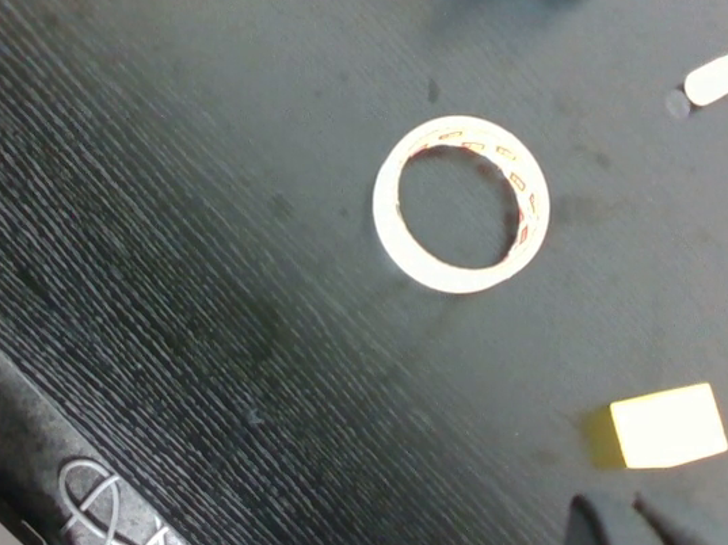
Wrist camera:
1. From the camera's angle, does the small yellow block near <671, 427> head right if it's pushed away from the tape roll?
yes
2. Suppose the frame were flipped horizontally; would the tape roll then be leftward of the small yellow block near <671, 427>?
no
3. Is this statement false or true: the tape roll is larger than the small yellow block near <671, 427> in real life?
true
